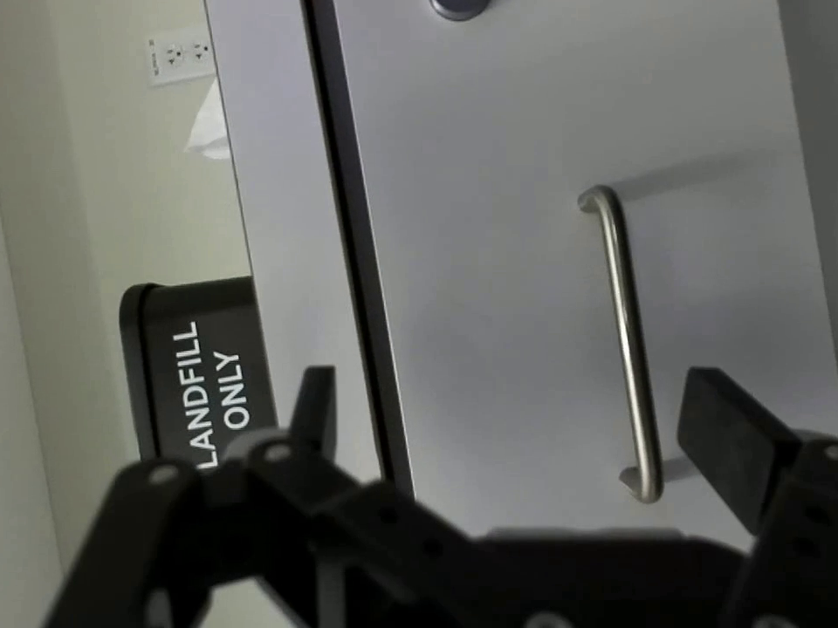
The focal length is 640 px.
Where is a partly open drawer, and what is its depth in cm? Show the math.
Location: (521, 289)
Opposite edges: (383, 298), (813, 227)
Apparent span = sqrt((813 - 383)**2 + (298 - 227)**2) = 436 px
Real span ~ 15.9 cm
Distance = focal length * real span / apparent span = 640 * 15.9 / 436 = 23.3 cm
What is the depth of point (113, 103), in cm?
88.1
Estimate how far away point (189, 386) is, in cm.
47.6
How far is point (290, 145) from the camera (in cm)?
25.8
